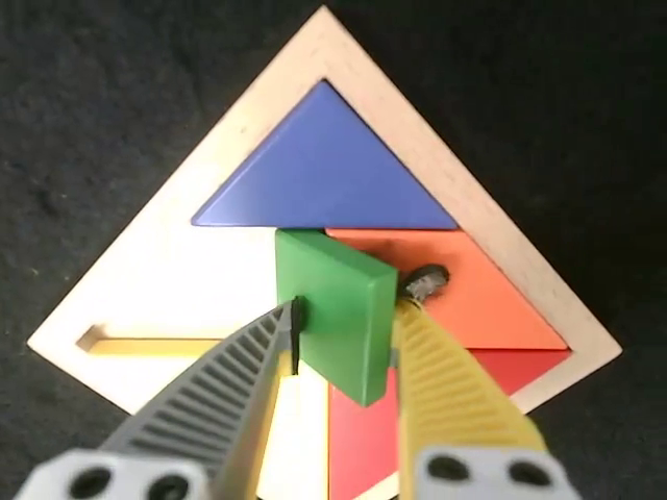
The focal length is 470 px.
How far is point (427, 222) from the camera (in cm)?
11.9
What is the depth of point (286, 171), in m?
0.113
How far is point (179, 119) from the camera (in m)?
0.110
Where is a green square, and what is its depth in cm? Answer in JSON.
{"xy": [335, 314], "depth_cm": 11.2}
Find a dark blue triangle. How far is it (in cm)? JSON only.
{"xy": [323, 168], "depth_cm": 11.3}
